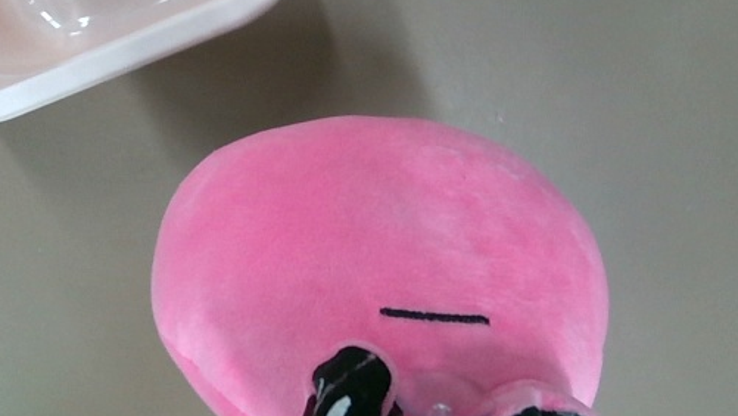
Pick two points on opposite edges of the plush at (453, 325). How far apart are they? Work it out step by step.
Actual size ≈ 14.6 cm
Opposite edges: (182, 368), (605, 302)
Apparent size = √((605 - 182)² + (368 - 302)²) = 428 px
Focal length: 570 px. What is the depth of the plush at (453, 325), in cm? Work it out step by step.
Depth = focal length × actual size / apparent size = 570 × 14.6 / 428 = 19.4 cm
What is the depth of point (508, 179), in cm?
21.0
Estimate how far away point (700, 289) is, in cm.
51.6
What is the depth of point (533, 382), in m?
0.165
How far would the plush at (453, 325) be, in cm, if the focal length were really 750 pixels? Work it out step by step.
Depth = focal length × actual size / apparent size = 750 × 14.6 / 428 = 25.6 cm
